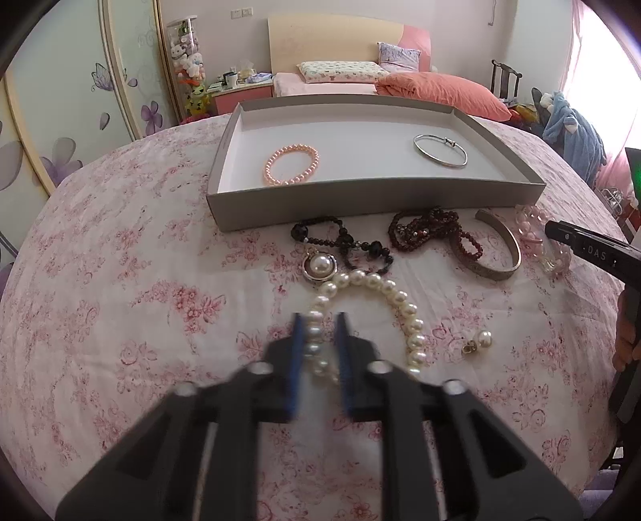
Question: Is it the spot at (379,450) or the spot at (221,248) that's farther from the camera?
Answer: the spot at (221,248)

Question: Find the distance between the spot at (479,315) and the camera.
Answer: 12.9 cm

Question: how far past the spot at (180,392) is the spot at (181,292), depth-wise
Answer: 7.8 cm

